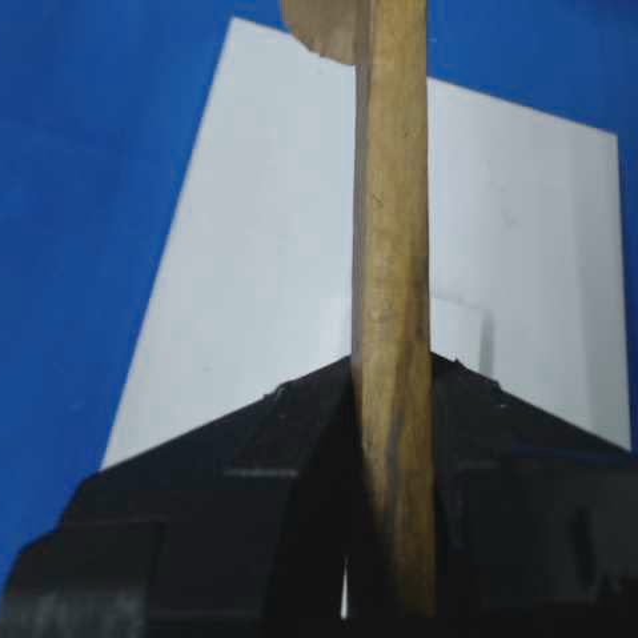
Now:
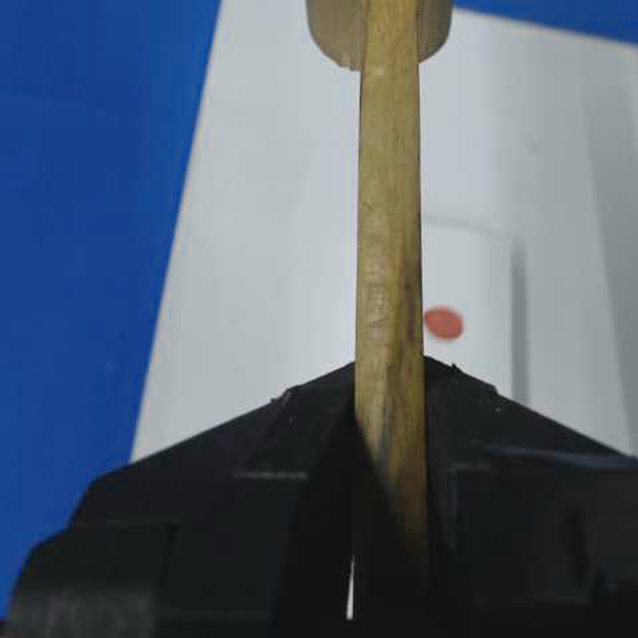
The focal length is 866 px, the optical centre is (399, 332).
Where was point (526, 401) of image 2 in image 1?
hidden
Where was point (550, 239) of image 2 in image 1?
[520, 313]
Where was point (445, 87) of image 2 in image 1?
hidden
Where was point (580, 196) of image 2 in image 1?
[551, 273]
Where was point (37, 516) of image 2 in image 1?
out of view
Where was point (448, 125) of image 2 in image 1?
hidden
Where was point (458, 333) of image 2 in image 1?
hidden
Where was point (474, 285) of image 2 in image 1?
hidden
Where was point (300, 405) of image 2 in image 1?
on the gripper
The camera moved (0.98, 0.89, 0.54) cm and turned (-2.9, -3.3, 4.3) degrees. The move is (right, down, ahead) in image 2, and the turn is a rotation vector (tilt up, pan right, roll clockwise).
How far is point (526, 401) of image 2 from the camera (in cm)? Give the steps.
Same point in image 1: hidden, so can't triangulate
Depth ≈ 36.9 cm
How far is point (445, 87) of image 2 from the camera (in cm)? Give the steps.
Same point in image 1: hidden, so can't triangulate
Depth ≈ 44.3 cm
